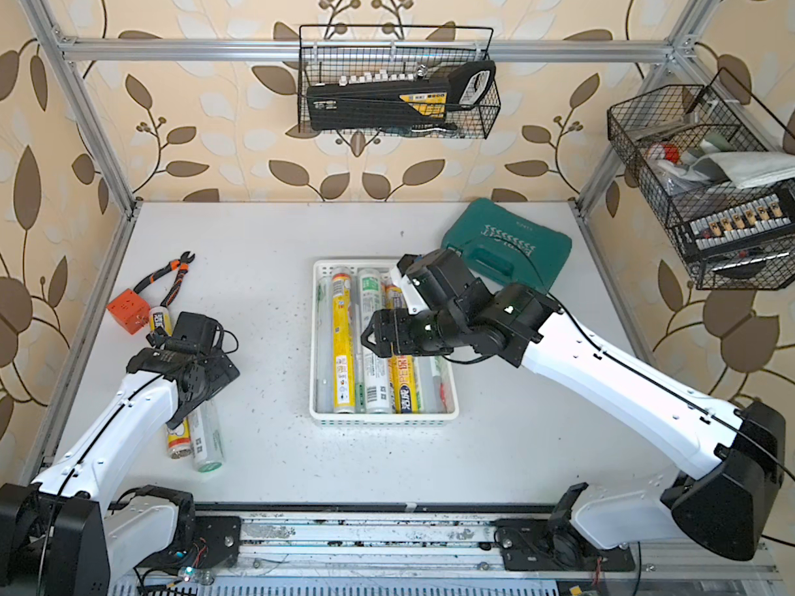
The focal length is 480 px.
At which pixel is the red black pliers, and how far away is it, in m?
(181, 265), 1.095 m
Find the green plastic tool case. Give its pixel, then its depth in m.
(499, 241), 1.089 m
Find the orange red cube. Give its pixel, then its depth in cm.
(128, 309), 96.9 cm
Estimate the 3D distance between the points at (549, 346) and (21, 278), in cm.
86.0
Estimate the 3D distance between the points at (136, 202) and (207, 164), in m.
0.24
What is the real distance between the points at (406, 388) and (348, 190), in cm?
55.2
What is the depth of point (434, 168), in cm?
117.6
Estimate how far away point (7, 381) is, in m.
0.82
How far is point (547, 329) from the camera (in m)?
0.51
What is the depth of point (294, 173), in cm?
119.4
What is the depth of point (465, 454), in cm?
84.5
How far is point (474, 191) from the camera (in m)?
1.24
